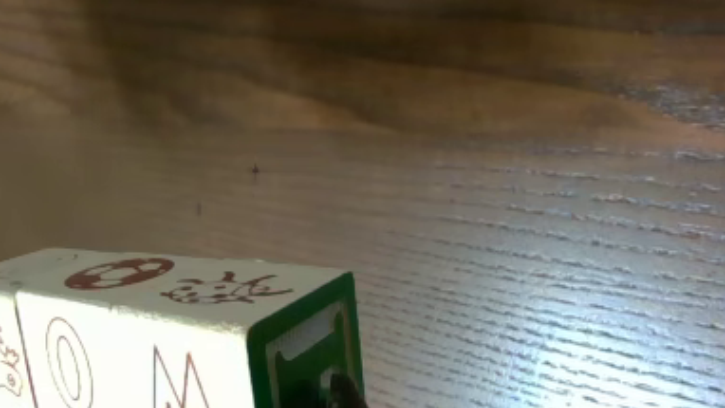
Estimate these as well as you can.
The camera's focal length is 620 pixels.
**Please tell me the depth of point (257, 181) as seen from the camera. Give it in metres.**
0.228

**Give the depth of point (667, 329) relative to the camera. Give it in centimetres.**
15.7

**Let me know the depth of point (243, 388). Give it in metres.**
0.088

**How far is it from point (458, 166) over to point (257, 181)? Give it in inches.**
3.2

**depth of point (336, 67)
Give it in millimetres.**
199

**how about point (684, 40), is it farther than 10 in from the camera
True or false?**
False

